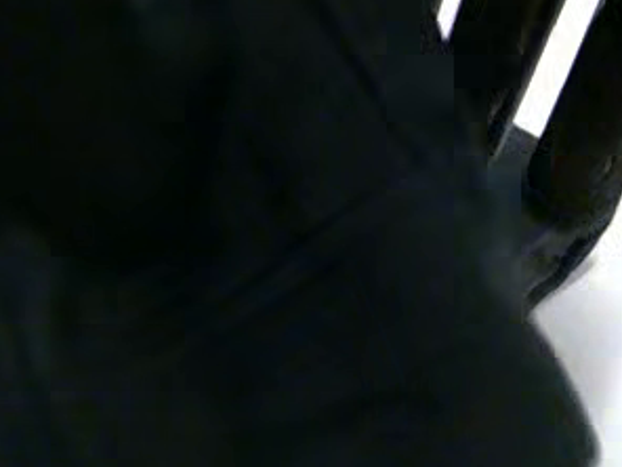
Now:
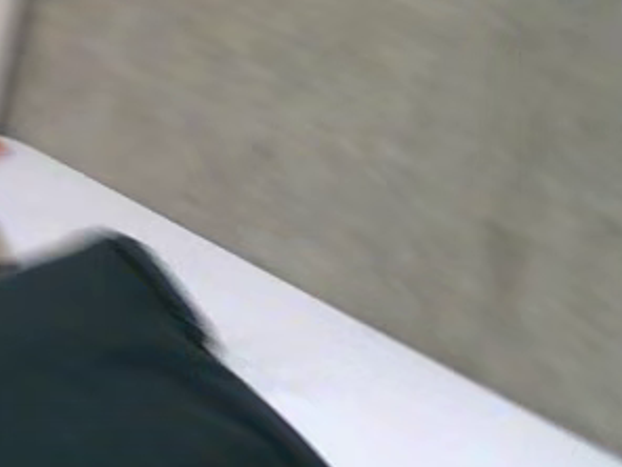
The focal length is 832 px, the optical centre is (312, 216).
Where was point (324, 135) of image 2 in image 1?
out of view
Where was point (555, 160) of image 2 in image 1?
out of view
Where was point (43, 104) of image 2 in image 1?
out of view
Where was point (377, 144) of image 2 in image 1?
out of view
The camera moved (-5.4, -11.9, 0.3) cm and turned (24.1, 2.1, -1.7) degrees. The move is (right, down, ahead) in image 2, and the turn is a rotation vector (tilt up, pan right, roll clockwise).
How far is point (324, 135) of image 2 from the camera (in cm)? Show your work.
Match in image 1: out of view, so can't triangulate
Estimated depth ≈ 72.0 cm
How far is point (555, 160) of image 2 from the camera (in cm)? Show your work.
Match in image 1: out of view, so can't triangulate
Estimated depth ≈ 61.5 cm
